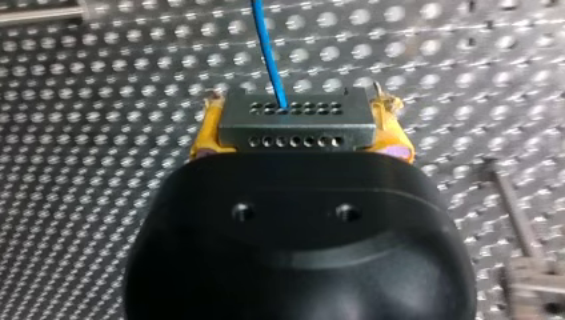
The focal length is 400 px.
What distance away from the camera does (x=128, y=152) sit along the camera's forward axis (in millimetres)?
338

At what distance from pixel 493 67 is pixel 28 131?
0.371 metres

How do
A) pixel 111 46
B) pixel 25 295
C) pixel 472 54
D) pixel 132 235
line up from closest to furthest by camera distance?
pixel 472 54 → pixel 111 46 → pixel 132 235 → pixel 25 295

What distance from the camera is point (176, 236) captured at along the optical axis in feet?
0.247

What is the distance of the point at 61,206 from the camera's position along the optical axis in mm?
389

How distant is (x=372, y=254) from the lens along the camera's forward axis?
0.070 m

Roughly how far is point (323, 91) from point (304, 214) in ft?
0.659

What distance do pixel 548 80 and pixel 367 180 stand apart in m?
0.201

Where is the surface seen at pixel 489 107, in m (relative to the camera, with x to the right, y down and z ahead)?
(0.126, -0.034, 0.243)

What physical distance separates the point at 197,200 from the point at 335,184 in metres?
0.029

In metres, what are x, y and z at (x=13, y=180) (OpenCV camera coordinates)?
(-0.264, 0.016, 0.395)

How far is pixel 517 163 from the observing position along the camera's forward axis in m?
0.251

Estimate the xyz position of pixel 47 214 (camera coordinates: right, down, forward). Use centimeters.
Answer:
(-23.5, 5.0, 40.2)

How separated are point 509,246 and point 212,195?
0.264m

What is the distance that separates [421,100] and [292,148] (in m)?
0.158

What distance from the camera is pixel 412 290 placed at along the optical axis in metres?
0.071

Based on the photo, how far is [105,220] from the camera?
0.381 metres

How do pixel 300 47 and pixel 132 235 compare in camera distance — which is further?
pixel 132 235

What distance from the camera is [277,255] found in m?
0.069

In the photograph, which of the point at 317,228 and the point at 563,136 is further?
the point at 563,136

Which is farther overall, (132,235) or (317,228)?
(132,235)

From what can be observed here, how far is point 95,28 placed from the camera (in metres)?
0.296

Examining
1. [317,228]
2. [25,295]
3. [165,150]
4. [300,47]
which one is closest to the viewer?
[317,228]
